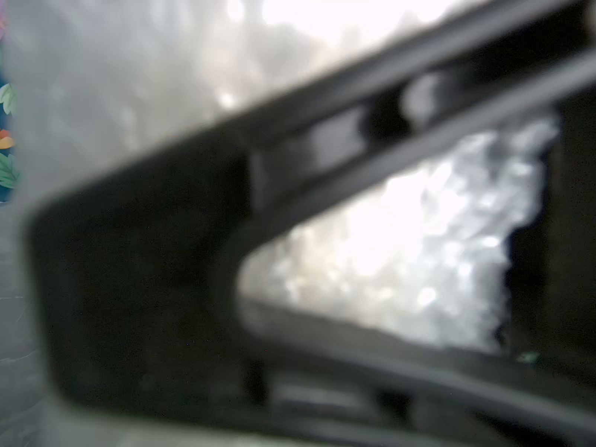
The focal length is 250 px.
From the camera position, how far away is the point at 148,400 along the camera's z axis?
0.102 feet

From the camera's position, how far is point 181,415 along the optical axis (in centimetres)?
3.1

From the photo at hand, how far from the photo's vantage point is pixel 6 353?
0.248 metres

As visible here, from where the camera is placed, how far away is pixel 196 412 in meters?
0.031

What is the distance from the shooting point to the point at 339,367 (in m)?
0.031

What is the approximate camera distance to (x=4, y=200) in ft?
1.304

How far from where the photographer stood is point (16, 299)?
290 millimetres

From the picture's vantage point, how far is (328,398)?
1.35 inches
